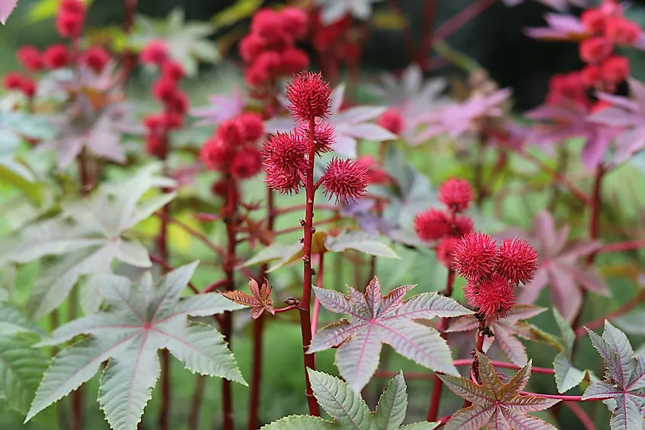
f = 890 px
> Give me the width of the red spiky seed pod at (285, 162), please. In centimetres, please. Number only.
2.1
> Quick question, how long is the cluster of red flowers on stem at (310, 144), in centimetres? Number only.
6.3
> How far into the scene is the cluster of red flowers on stem at (310, 144), counting from the camera, in centimetres? Number only.
42.2
